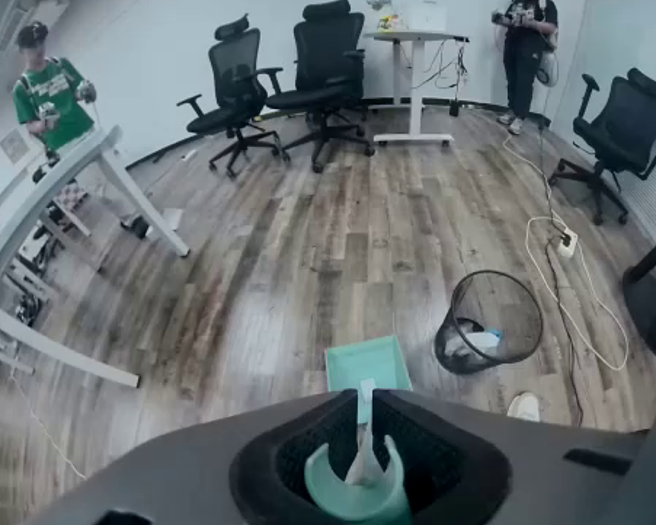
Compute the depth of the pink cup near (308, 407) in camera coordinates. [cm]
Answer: not in this picture
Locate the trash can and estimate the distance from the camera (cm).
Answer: (492, 322), 56.1 centimetres
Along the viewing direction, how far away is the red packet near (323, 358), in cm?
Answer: not in this picture
